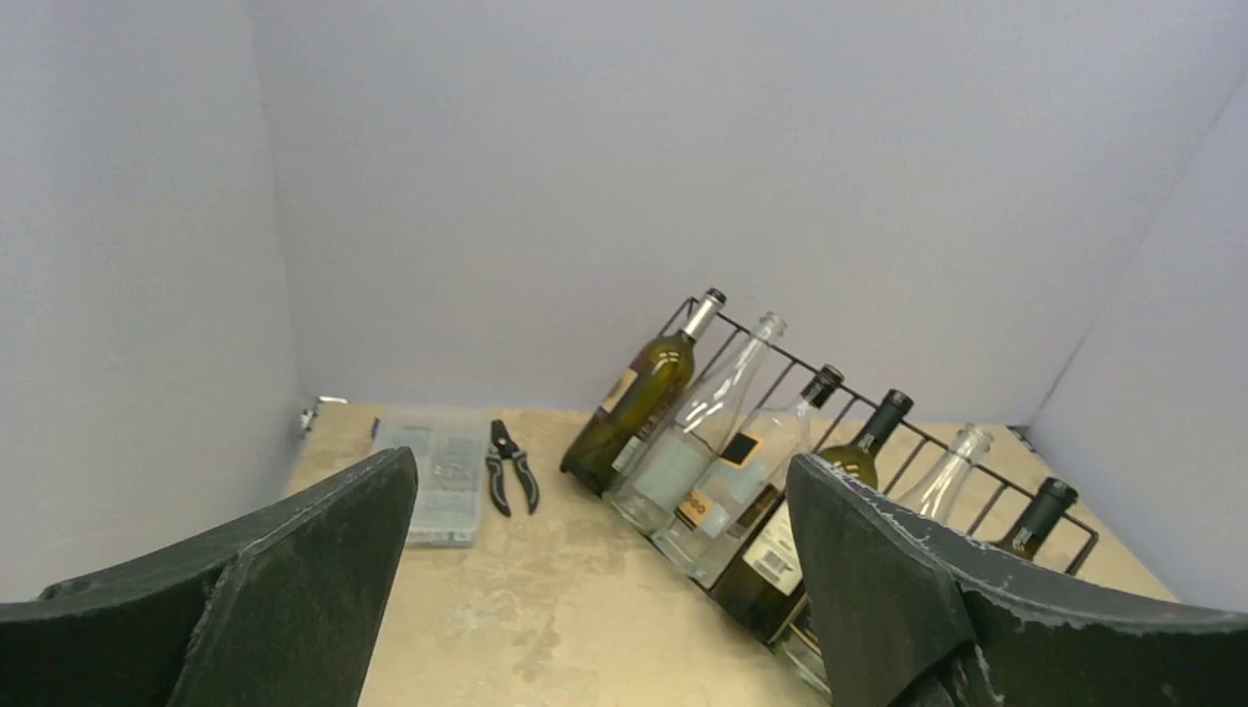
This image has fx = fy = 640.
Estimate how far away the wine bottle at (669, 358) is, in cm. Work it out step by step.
Actual size ≈ 29.4 cm
Edges: (580, 479), (720, 292)
Size in pixels = √((720 - 580)² + (479 - 292)²) = 234 px
Distance = focal length × actual size / size in pixels = 640 × 29.4 / 234 = 80.4 cm
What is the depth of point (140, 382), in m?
0.50
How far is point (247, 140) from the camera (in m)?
0.67
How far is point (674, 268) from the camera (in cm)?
87.1
